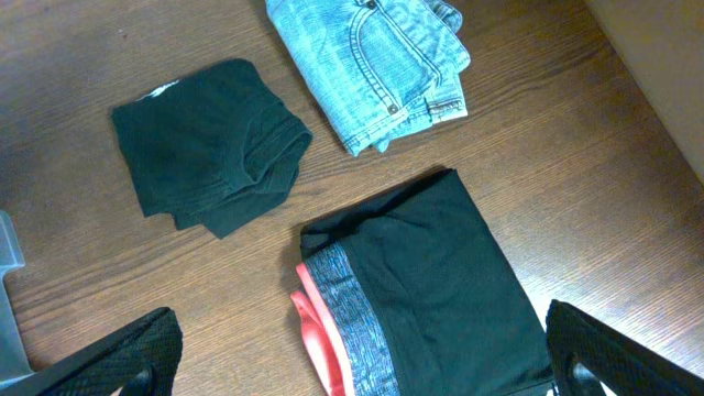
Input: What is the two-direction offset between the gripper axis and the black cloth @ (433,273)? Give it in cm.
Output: right by 7.9 cm, then down by 13.4 cm
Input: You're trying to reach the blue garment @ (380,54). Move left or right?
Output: right
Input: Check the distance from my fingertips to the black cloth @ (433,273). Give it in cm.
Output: 25.7 cm
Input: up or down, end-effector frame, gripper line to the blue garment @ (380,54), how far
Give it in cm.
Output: up by 5.3 cm
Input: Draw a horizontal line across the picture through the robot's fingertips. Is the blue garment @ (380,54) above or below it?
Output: above
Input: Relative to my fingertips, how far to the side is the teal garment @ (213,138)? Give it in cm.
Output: left by 13.0 cm
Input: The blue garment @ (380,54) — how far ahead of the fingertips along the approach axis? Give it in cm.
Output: 30.6 cm
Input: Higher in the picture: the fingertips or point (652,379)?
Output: the fingertips
